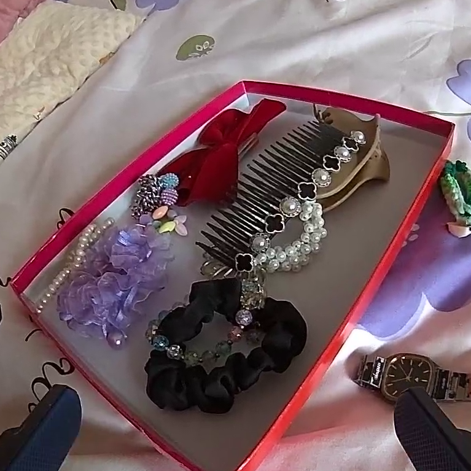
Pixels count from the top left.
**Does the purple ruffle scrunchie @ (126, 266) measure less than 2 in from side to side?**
no

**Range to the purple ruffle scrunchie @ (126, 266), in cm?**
about 21.2 cm

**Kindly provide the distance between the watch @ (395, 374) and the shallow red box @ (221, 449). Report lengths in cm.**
about 9.9 cm

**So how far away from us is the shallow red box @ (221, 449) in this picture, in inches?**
about 6.2 in

